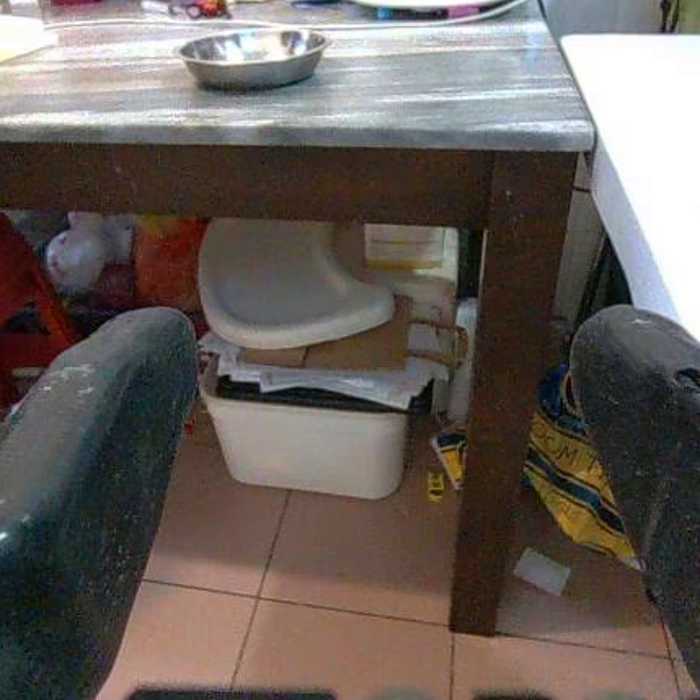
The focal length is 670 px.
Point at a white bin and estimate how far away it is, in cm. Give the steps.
Location: (325, 451)
Edge pixels: (211, 417), (402, 469)
Apparent span = √((402 - 211)² + (469 - 417)²) = 198 px
True span ≈ 30.2 cm
Depth = focal length · true span / apparent span = 670 · 30.2 / 198 = 102.2 cm
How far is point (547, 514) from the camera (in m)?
1.035
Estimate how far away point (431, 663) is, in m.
0.852
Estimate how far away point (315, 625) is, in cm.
90.0
